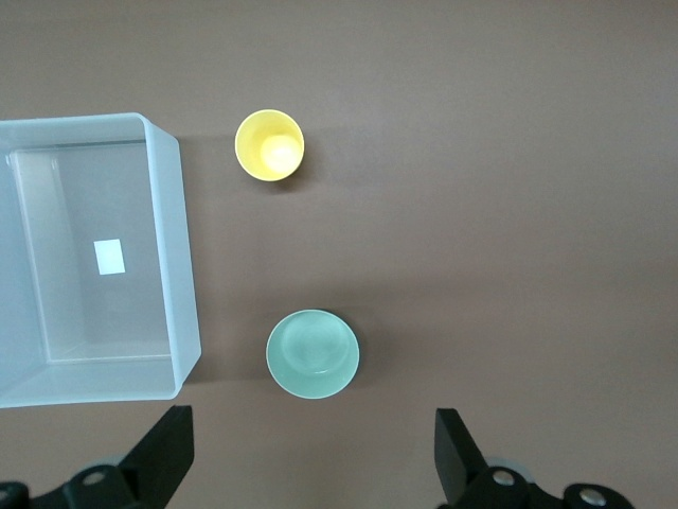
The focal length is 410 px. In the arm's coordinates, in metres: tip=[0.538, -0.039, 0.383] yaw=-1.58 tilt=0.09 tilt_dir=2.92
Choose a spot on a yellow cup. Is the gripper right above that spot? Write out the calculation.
Yellow cup: pixel (269, 138)
Where the gripper would land: (340, 254)
Gap right in the picture ≈ -0.087 m
Gap up in the picture ≈ 0.152 m
Picture right, in the arm's axes = (cos(yaw), sin(yaw)) = (cos(-1.58), sin(-1.58)) = (-0.009, -1.000)
Picture up, in the arm's axes = (-sin(yaw), cos(yaw)) = (1.000, -0.009)
Move = gap right × picture right + gap up × picture up = -0.087 × (-0.009, -1.000) + 0.152 × (1.000, -0.009) = (0.153, 0.086) m
Target = tip + move = (0.538, -0.039) + (0.153, 0.086) = (0.691, 0.047) m
Distance to move = √(0.153² + 0.086²) = 0.176 m
Lined up (within 0.02 m)? 0.176 ≥ 0.02, so no
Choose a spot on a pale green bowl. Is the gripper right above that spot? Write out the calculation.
Pale green bowl: pixel (311, 349)
Where the gripper would land: (340, 254)
Gap right in the picture ≈ -0.043 m
Gap up in the picture ≈ -0.134 m
Picture right, in the arm's axes = (cos(yaw), sin(yaw)) = (cos(-1.58), sin(-1.58)) = (-0.009, -1.000)
Picture up, in the arm's axes = (-sin(yaw), cos(yaw)) = (1.000, -0.009)
Move = gap right × picture right + gap up × picture up = -0.043 × (-0.009, -1.000) + (-0.134) × (1.000, -0.009) = (-0.134, 0.044) m
Target = tip + move = (0.538, -0.039) + (-0.134, 0.044) = (0.404, 0.005) m
Distance to move = √((-0.134)² + 0.044²) = 0.141 m
Lined up (within 0.02 m)? 0.141 ≥ 0.02, so no
